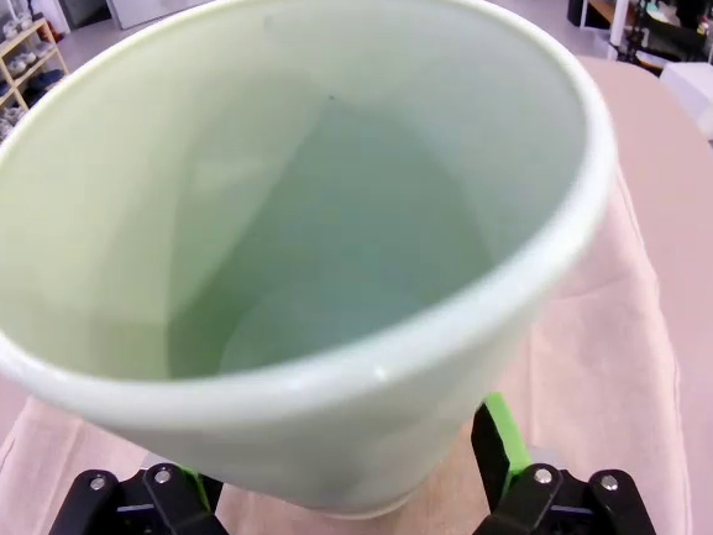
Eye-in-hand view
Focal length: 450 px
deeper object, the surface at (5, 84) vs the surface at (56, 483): The surface at (5, 84)
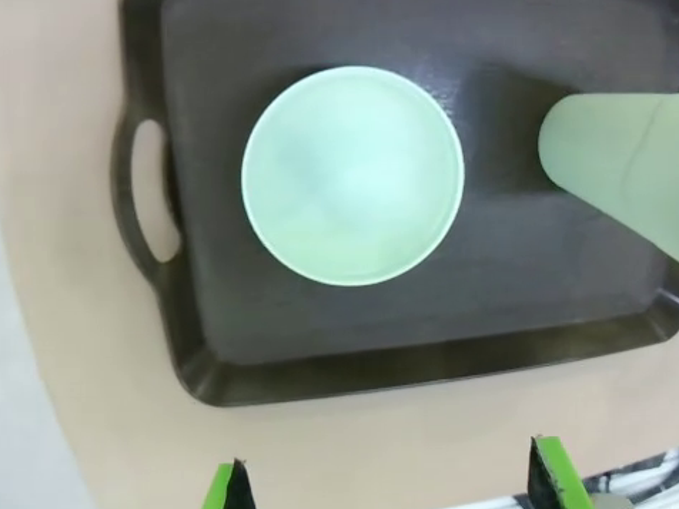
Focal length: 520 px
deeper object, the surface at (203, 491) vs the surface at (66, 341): The surface at (203, 491)
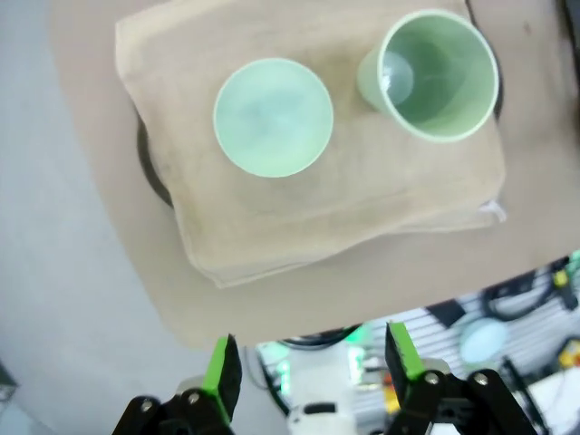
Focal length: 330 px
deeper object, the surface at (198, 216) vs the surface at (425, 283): The surface at (425, 283)
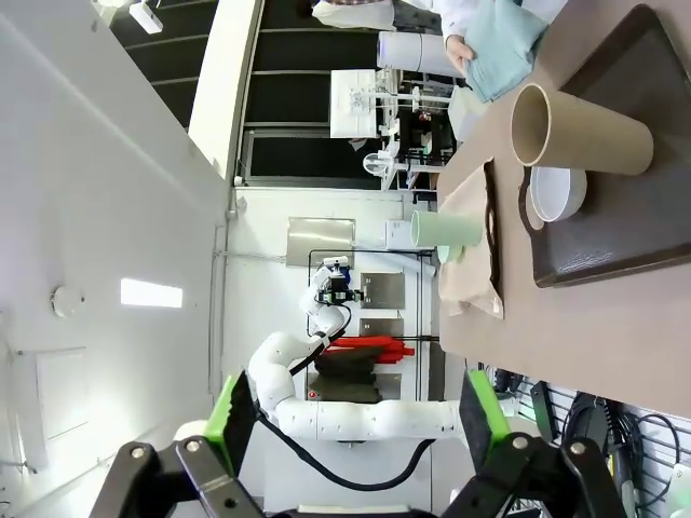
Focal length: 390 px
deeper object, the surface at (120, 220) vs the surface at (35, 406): The surface at (120, 220)
